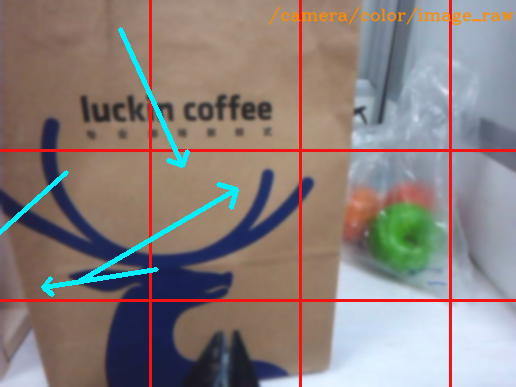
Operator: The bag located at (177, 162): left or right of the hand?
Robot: Left
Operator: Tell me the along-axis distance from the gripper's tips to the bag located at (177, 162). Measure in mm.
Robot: ~133 millimetres
